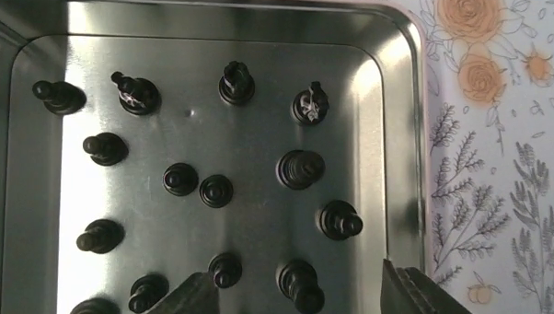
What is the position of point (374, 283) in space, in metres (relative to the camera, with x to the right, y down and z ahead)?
(0.050, 0.064, 0.199)

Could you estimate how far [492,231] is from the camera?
0.211 metres

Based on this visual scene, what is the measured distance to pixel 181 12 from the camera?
164 millimetres

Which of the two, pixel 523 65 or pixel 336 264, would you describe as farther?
pixel 523 65

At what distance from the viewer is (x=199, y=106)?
19.6 centimetres

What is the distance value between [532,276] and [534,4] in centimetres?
15.8

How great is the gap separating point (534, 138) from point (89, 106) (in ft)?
0.781

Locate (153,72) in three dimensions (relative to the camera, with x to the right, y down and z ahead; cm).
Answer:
(-6.0, -4.1, 19.5)

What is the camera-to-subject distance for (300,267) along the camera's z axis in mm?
193

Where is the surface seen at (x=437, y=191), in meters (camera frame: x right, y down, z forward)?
(0.087, 0.018, 0.209)

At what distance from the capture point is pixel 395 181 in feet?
0.655

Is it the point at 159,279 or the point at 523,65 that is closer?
the point at 159,279

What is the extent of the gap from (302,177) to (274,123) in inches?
1.24

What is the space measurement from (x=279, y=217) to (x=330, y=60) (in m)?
0.085

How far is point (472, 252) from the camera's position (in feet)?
0.685

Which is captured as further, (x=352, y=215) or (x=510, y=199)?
(x=510, y=199)

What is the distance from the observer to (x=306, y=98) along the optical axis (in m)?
0.189

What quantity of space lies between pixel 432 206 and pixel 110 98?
172mm

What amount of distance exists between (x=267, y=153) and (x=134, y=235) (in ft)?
0.240

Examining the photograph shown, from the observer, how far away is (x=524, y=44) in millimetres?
220

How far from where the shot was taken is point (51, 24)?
0.177 metres
